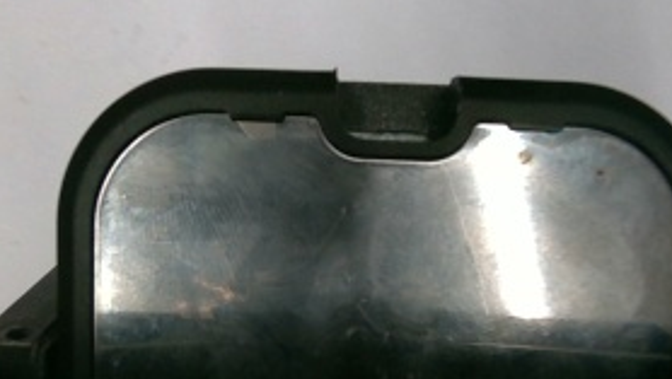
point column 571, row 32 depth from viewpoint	17 centimeters
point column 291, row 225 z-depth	7 centimeters
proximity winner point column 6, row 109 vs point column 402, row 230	point column 402, row 230
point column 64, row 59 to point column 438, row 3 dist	11 centimeters
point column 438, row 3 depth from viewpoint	17 centimeters
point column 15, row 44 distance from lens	15 centimeters
